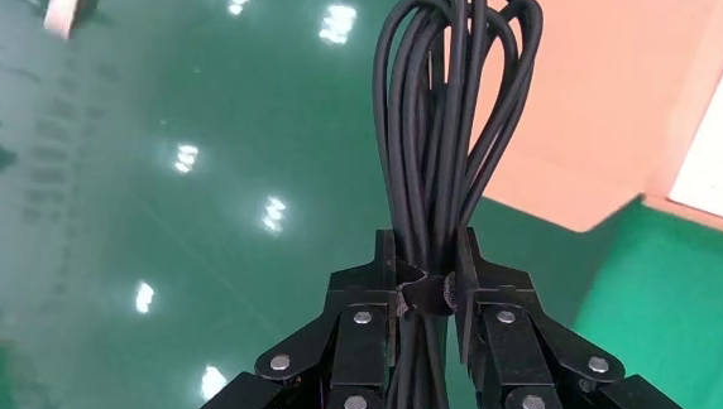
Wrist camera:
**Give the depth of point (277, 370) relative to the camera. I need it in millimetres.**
107

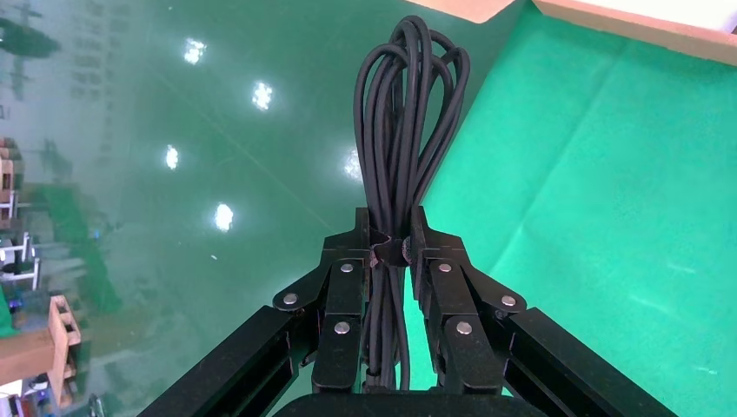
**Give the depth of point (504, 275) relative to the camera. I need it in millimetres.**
430

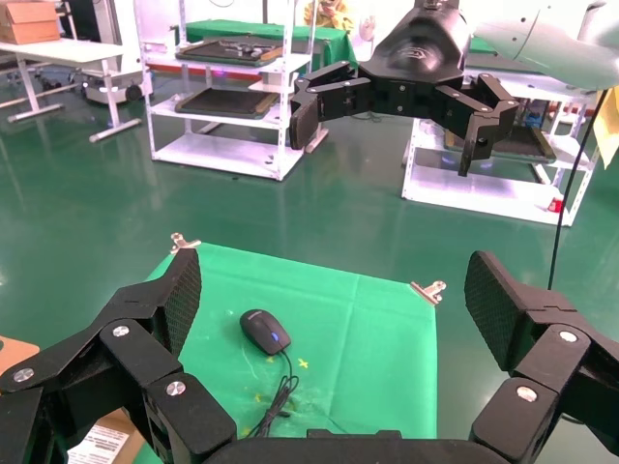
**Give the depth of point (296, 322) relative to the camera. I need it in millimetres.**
756

